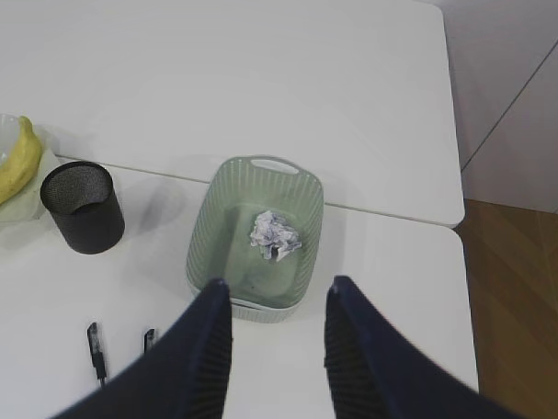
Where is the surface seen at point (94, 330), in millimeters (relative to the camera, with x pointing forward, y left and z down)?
(564, 227, 148)

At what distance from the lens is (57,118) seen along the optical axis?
744 mm

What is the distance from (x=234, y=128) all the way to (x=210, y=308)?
2.281 feet

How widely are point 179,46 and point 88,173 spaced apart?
38.7 cm

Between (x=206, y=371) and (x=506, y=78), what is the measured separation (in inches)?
50.40

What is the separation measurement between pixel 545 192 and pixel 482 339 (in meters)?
0.556

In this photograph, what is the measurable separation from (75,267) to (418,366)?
61.1 centimetres

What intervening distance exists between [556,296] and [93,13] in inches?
58.62

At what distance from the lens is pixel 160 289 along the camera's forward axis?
60.6cm

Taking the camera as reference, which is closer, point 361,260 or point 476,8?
point 361,260

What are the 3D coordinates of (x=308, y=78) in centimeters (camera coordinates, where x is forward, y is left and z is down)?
(85.4, -5.6, -25.0)

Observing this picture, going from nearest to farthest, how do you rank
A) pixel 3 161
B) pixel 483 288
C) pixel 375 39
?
pixel 3 161
pixel 375 39
pixel 483 288

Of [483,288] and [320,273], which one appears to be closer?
[320,273]

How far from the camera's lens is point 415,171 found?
0.761 meters

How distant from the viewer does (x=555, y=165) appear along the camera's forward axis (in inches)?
54.76

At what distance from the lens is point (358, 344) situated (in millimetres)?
84

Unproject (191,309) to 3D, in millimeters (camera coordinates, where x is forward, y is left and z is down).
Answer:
(95, 18, 21)

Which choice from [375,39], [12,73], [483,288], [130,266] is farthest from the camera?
[483,288]

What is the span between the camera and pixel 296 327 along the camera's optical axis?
598 mm

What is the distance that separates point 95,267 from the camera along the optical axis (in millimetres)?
613

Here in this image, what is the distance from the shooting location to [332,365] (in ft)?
0.359

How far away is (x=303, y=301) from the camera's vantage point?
618mm

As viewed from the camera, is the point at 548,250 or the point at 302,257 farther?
the point at 548,250
